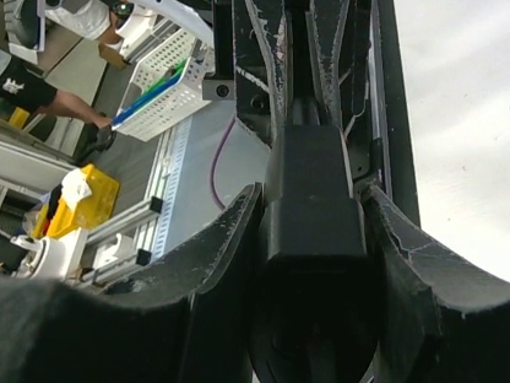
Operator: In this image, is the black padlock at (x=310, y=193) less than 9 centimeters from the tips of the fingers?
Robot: Yes.
